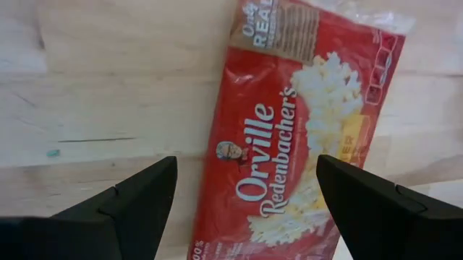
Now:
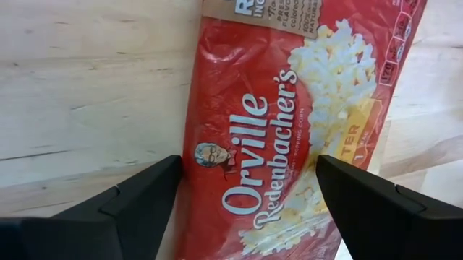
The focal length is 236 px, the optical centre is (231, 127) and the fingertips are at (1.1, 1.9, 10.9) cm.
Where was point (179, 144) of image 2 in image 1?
[206, 140]
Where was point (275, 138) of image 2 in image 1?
[278, 139]
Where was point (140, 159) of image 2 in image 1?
[183, 149]
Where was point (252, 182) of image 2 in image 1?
[260, 174]
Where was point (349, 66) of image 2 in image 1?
[339, 87]
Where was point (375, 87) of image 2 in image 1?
[362, 104]
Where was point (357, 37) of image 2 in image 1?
[344, 66]
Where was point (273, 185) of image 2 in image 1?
[277, 178]
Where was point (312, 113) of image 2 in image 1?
[308, 121]
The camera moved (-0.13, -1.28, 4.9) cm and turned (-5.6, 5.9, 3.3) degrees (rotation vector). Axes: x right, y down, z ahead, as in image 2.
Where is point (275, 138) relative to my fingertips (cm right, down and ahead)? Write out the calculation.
Same point in image 1: (278, 139)
Lens distortion: small
Corrected for the turn = (278, 139) rotated by (5.6, -5.9, -3.3) degrees = (253, 114)
Parallax in y = 114 - 138 = -24 px
Pixels from centre = 114 - 127 = -13 px
Depth = (focal length * move down - pixels from centre * move ahead) / parallax = (236 * (-1.28) - (-13) * 4.9) / (-24) = (-302.08 - (-63.7)) / (-24) = -238.38 / (-24) = 9.9 cm
Right of the camera = (x - centre x) * depth / focal length = (275 - 231) * 9.9 / 236 = 1.8 cm
Down from the camera = (y - centre y) * depth / focal length = (138 - 127) * 9.9 / 236 = 0.5 cm
From the fingertips = (right, down, depth) - fingertips = (1.8, 0.5, 9.9) - (1.1, 1.9, 10.9) = (0.7, -1.4, -1.0) cm
Between the fingers? maybe
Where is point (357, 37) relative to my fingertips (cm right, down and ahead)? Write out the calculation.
Same point in image 1: (344, 66)
Lens distortion: small
Corrected for the turn = (344, 66) rotated by (5.6, -5.9, -3.3) degrees = (314, 38)
Parallax in x = 314 - 357 = -43 px
Pixels from centre = 314 - 231 = 83 px
Depth = (focal length * move right - pixels from centre * move ahead) / parallax = (236 * (-0.13) - 83 * 4.9) / (-43) = (-30.68 - 406.7) / (-43) = -437.38 / (-43) = 10.2 cm
Right of the camera = (x - centre x) * depth / focal length = (357 - 231) * 10.2 / 236 = 5.4 cm
Down from the camera = (y - centre y) * depth / focal length = (37 - 127) * 10.2 / 236 = -3.9 cm
From the fingertips = (right, down, depth) - fingertips = (5.4, -3.9, 10.2) - (1.1, 1.9, 10.9) = (4.3, -5.8, -0.7) cm
Between the fingers? no
